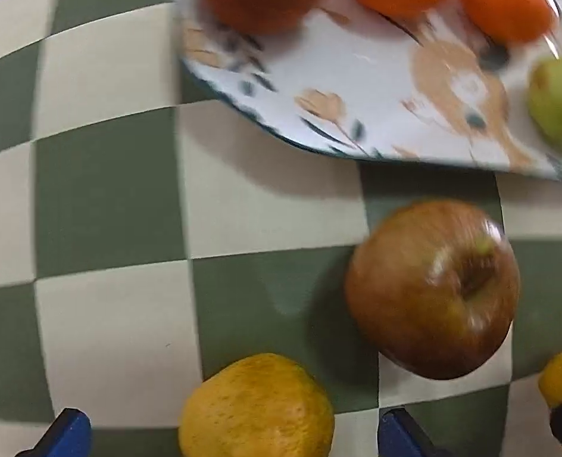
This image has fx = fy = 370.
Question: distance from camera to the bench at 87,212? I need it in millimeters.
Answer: Looks like 159 mm.

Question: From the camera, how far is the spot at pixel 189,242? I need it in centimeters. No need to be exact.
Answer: It's about 16 cm away.

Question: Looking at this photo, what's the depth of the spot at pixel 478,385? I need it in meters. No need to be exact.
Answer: It's about 0.16 m away.

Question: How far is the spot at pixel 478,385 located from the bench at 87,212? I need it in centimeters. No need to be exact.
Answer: Close to 21 cm.

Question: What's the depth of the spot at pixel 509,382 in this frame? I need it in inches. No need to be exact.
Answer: Somewhere near 6 in.

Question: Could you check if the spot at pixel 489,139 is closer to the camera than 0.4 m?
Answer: Yes.

